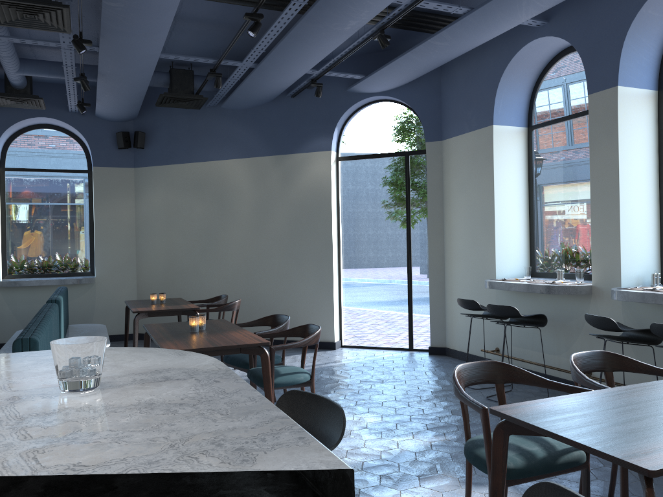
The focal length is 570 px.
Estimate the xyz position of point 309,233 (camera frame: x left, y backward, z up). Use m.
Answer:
(0.31, -7.85, 0.20)

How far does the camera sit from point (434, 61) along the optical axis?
625 cm

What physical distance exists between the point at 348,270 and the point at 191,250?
2438 millimetres

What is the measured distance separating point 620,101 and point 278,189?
4.52m

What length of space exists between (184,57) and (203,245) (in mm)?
3040

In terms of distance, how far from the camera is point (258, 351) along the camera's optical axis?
388 centimetres

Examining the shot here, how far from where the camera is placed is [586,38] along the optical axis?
5075mm

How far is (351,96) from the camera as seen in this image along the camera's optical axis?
24.9 ft

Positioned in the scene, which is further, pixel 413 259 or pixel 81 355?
pixel 413 259

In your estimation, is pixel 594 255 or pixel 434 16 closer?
pixel 594 255

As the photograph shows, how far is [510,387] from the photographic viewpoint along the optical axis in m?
5.52

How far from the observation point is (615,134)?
4.82 meters

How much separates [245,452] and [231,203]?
767 cm

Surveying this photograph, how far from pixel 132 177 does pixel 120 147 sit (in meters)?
0.48

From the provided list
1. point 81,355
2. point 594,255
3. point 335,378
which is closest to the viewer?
point 81,355

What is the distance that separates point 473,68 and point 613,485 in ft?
15.8

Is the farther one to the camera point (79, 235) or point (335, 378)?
point (79, 235)

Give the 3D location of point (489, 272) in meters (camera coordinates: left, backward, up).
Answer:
(-1.75, -6.37, -0.26)

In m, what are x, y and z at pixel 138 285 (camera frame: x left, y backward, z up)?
(3.00, -8.95, -0.57)

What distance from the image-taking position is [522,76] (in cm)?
620

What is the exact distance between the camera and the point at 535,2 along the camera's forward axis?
15.6ft

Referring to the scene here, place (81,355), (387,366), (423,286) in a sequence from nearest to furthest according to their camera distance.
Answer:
(81,355) → (387,366) → (423,286)

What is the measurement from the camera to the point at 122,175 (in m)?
8.88
